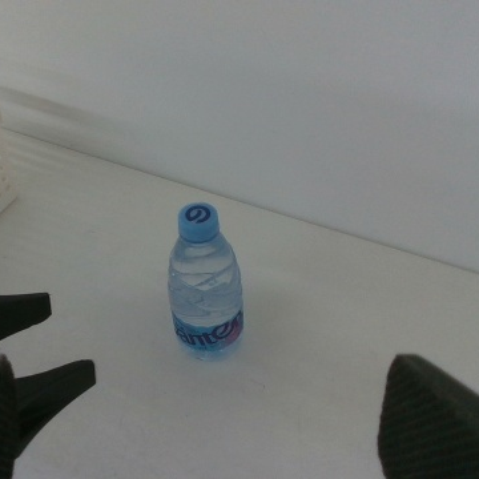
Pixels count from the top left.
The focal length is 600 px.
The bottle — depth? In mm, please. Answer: About 488 millimetres
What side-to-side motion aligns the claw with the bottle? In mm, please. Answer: 25 millimetres to the right
